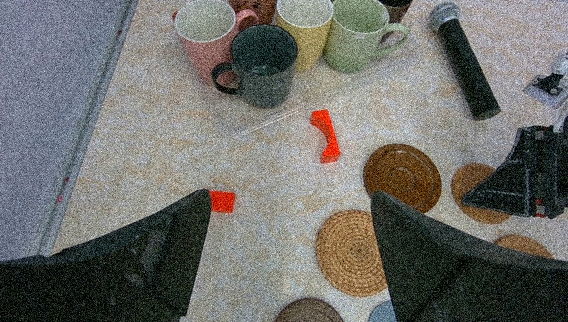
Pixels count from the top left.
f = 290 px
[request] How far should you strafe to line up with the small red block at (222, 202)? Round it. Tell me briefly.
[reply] Just about 3 inches to the left.
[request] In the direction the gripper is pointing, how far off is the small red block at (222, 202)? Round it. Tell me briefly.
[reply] 5 inches in the pointing direction.
